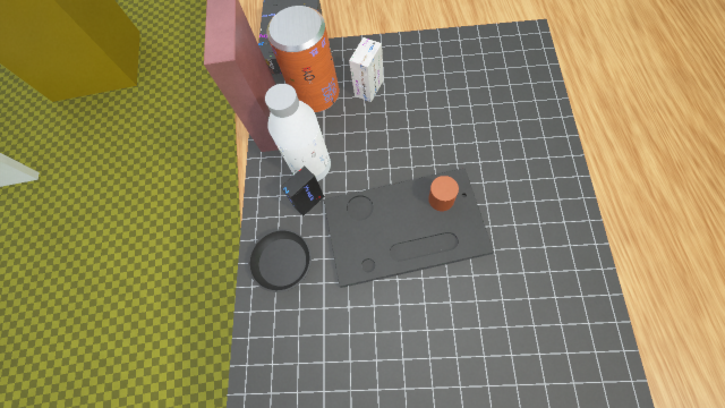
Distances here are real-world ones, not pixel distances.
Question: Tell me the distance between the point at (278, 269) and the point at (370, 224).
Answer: 12.0 centimeters

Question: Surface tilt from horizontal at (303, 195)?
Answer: 89 degrees

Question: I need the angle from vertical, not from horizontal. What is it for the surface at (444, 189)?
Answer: 90 degrees

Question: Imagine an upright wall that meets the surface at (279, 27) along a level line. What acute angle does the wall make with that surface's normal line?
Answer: 0 degrees

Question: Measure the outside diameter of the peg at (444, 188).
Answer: 3.0 centimeters

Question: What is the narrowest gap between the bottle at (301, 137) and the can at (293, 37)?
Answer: 5.1 centimeters

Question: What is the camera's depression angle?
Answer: 68 degrees

